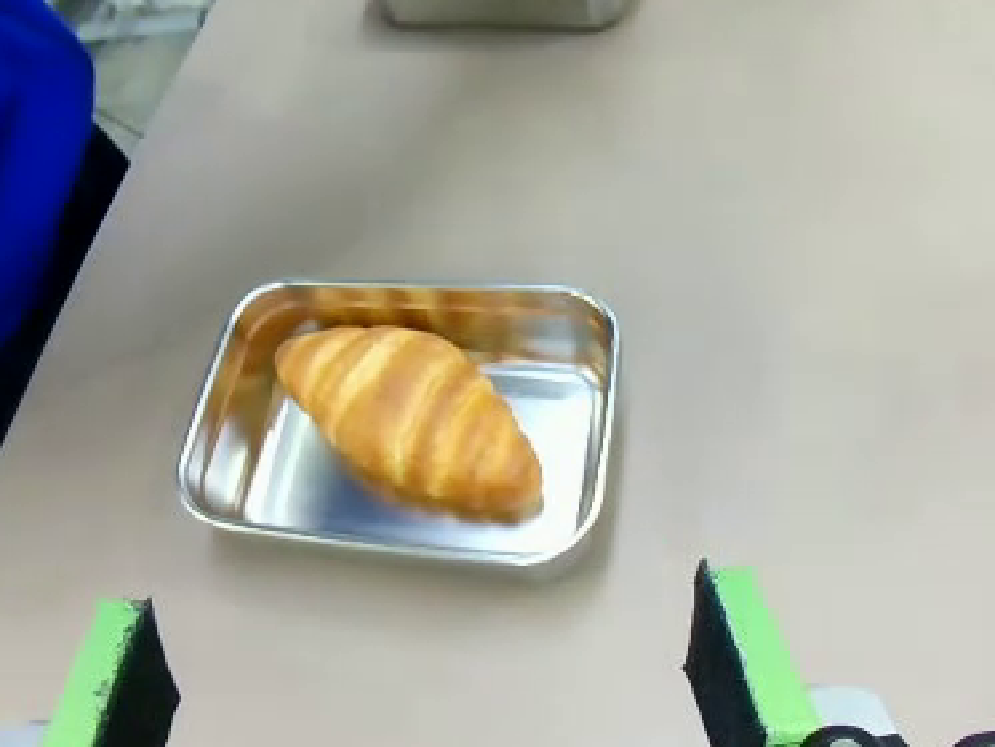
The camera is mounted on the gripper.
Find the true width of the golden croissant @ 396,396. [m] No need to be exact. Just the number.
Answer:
0.07
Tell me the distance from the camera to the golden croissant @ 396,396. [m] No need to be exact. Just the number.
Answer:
0.42
